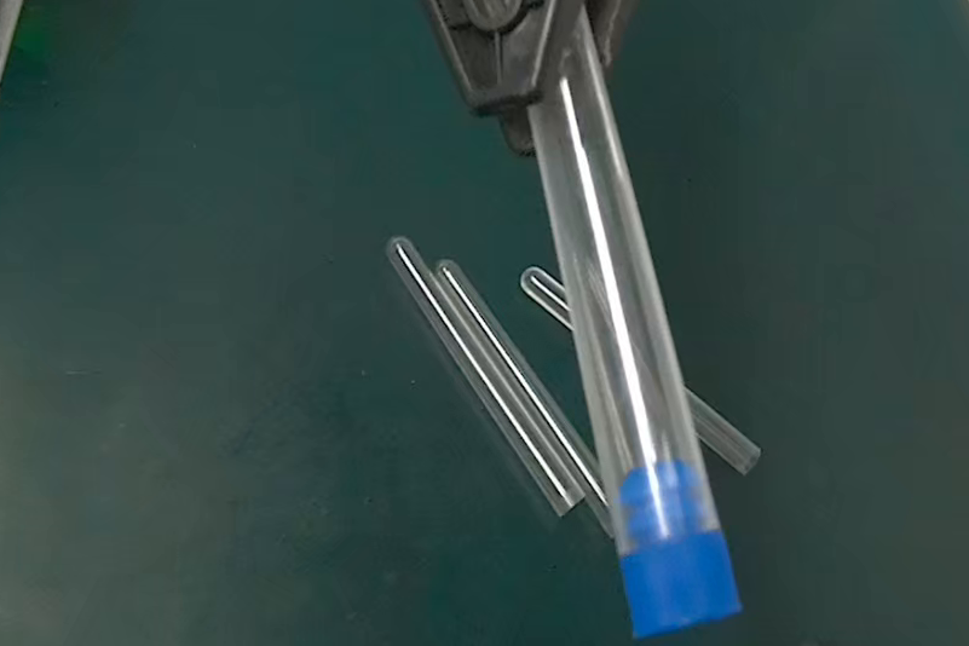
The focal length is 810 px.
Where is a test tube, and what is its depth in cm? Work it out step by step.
Position in the image: (650, 453)
Opposite edges: (564, 45), (687, 625)
Size in the image = √((687 - 564)² + (625 - 45)²) = 593 px
True size ≈ 9.2 cm
Depth = focal length × true size / size in the image = 810 × 9.2 / 593 = 12.6 cm
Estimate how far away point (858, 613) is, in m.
0.42
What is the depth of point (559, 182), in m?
0.14
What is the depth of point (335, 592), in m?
0.33
